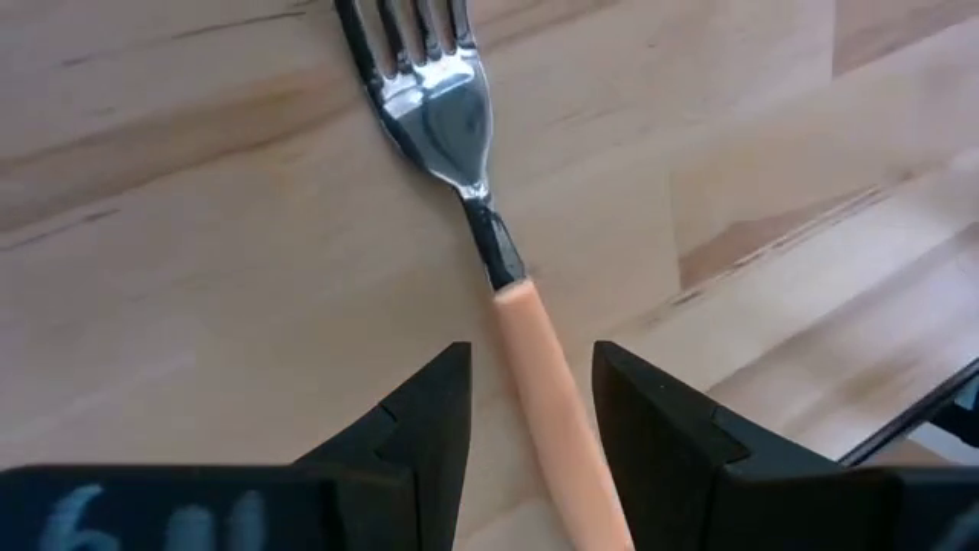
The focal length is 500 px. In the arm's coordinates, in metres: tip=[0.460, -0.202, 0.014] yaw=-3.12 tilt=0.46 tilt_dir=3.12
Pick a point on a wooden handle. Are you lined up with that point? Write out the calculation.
Wooden handle: pixel (569, 452)
Where the gripper would land: (506, 337)
Offset right in the picture ~ 0.017 m
Offset up in the picture ~ -0.038 m
Picture right, in the arm's axes = (cos(yaw), sin(yaw)) = (cos(-3.12), sin(-3.12)) = (-1.000, -0.022)
Picture up, in the arm's axes = (-sin(yaw), cos(yaw)) = (0.022, -1.000)
Move = offset right * picture right + offset up * picture up = 0.017 * (-1.000, -0.022) + (-0.038) * (0.022, -1.000) = (-0.018, 0.038) m
Goal = tip + move = (0.460, -0.202) + (-0.018, 0.038) = (0.442, -0.164) m
Length of the move = sqrt((-0.018)**2 + 0.038**2) = 0.042 m
Lined up (within 0.02 m)? 0.042 >= 0.02, so no
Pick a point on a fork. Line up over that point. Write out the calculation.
Fork: pixel (430, 94)
Where the gripper would land: (506, 337)
Offset right in the picture ~ -0.016 m
Offset up in the picture ~ 0.056 m
Picture right, in the arm's axes = (cos(yaw), sin(yaw)) = (cos(-3.12), sin(-3.12)) = (-1.000, -0.022)
Picture up, in the arm's axes = (-sin(yaw), cos(yaw)) = (0.022, -1.000)
Move = offset right * picture right + offset up * picture up = -0.016 * (-1.000, -0.022) + 0.056 * (0.022, -1.000) = (0.017, -0.056) m
Goal = tip + move = (0.460, -0.202) + (0.017, -0.056) = (0.477, -0.258) m
Length of the move = sqrt(0.017**2 + (-0.056)**2) = 0.059 m
Lined up already (within 0.02 m)? 0.059 >= 0.02, so no
